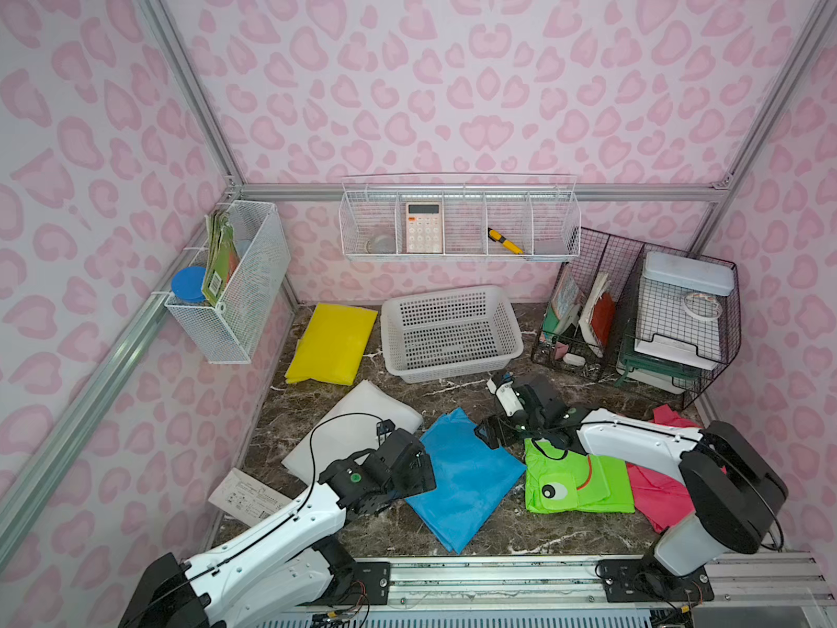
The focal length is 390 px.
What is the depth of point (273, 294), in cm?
90.8
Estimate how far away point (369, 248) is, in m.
0.99
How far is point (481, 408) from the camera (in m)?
0.99
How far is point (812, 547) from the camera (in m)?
0.78
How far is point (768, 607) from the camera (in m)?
0.72
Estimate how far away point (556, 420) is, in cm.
67.9
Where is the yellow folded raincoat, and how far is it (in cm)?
(332, 348), 111.8 cm
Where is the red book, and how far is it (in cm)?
(597, 322), 108.2 cm
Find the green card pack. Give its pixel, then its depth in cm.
(223, 260), 74.3 cm
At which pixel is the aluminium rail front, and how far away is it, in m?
(743, 591), 0.737 m
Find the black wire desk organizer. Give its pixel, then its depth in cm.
(664, 323), 89.8 cm
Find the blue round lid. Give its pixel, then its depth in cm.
(189, 278), 66.7 cm
